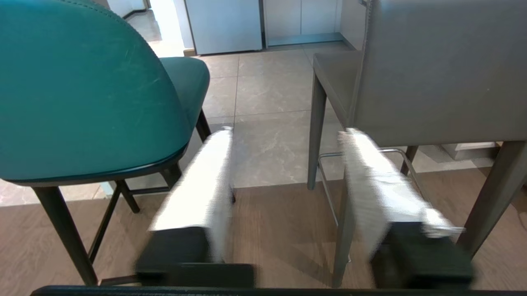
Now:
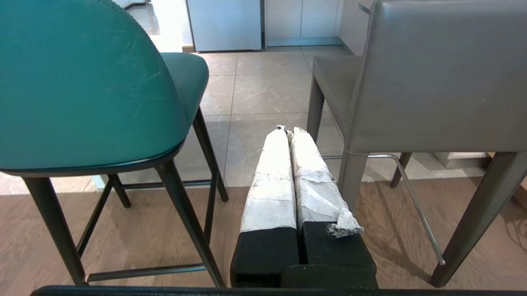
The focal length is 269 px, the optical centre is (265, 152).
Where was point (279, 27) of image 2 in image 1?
[279, 26]
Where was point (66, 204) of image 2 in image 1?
[76, 211]
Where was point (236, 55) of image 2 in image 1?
[237, 56]
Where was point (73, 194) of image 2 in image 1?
[82, 201]
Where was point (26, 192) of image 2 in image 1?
[37, 202]
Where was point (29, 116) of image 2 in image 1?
[35, 127]
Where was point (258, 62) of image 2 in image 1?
[260, 62]
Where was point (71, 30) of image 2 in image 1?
[71, 41]
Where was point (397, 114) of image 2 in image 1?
[399, 107]
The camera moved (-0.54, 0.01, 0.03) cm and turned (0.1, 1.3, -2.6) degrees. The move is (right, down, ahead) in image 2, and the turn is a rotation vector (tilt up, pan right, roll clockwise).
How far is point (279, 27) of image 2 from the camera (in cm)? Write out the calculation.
Match in image 1: (279, 26)
Lens distortion: small
Corrected for the turn = (279, 26) rotated by (-0.1, -1.3, 2.6) degrees = (279, 27)
Parallax in x = 279 − 279 = 0 px, too small to triangulate
Depth ≈ 244.5 cm
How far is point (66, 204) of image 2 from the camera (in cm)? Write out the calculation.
Match in image 1: (76, 211)
Lens distortion: small
Corrected for the turn = (76, 211) rotated by (-0.1, -1.3, 2.6) degrees = (64, 204)
Parallax in x = 64 − 66 = -2 px, too small to triangulate
Depth ≈ 110.8 cm
